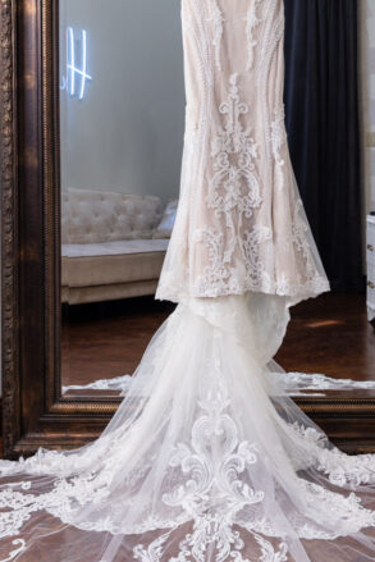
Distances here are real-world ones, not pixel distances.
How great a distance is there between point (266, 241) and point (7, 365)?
2.99 ft

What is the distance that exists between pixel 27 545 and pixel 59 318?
730mm

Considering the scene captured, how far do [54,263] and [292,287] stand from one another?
2.51 feet

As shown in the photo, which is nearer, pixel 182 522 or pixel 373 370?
pixel 182 522

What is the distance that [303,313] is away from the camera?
262cm

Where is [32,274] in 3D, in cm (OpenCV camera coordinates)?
(-48, -3, 270)

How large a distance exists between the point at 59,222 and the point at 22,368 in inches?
18.4

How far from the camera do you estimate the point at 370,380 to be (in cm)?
275

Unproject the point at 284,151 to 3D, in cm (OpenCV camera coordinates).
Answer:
(28, -37, 240)

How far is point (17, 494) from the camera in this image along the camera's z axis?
2.52m

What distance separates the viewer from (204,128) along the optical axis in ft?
7.74

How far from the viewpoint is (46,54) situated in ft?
8.34

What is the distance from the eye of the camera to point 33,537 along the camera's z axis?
228 cm

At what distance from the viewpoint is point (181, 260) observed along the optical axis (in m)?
2.42

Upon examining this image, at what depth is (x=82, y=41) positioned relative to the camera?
99.9 inches

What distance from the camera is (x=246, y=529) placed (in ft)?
7.37

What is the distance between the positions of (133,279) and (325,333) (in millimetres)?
621

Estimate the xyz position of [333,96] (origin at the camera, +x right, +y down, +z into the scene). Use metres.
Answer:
(0.45, -0.56, 2.52)

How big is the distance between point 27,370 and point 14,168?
635 mm
